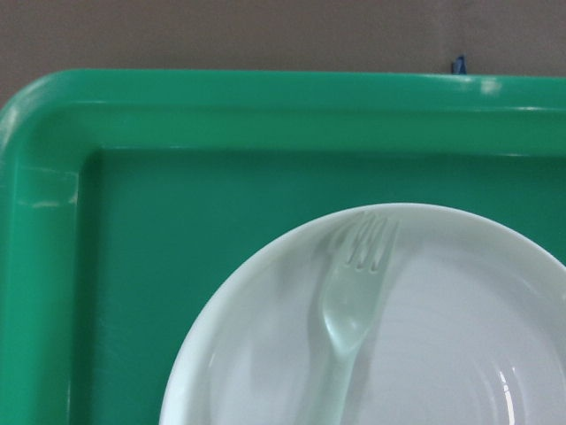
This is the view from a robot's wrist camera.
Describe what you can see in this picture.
A tray with raised, rounded edges rests on a dull brownish-grey surface. A round, shiny dish sits on it, partly cut off by the frame, with a piece of cutlery lying inside. A small blue thing pokes out from behind the tray's far edge.
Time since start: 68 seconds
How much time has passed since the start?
68 seconds
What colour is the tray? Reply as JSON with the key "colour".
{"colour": "green"}
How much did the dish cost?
I can't tell the price of the dish from a photo.
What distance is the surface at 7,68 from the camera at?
around 0.185 m
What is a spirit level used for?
It is used to check whether a surface is perfectly horizontal or vertical.
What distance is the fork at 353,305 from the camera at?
around 0.172 m
